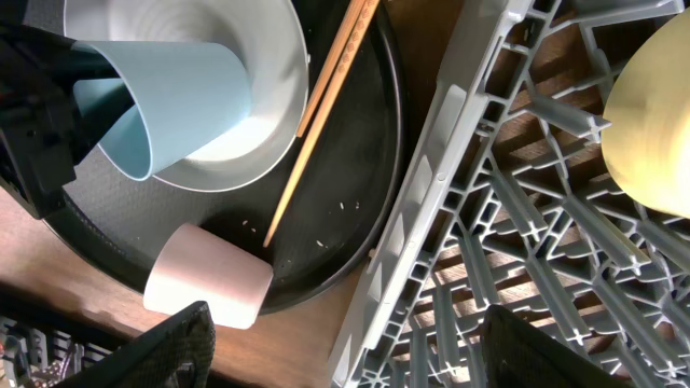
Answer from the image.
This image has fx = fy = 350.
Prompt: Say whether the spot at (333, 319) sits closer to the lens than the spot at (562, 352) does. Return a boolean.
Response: false

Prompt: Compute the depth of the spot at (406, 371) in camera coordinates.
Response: 32.8 cm

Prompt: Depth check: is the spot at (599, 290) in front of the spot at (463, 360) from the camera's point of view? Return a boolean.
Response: true

